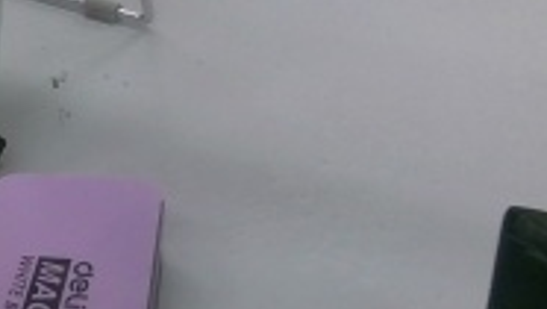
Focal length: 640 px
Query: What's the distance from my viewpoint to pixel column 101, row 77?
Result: Around 27.1 cm
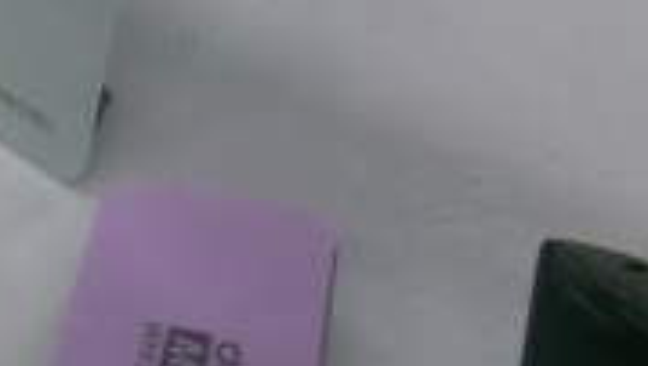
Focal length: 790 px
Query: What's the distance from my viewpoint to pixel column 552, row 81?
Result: Around 23.8 cm
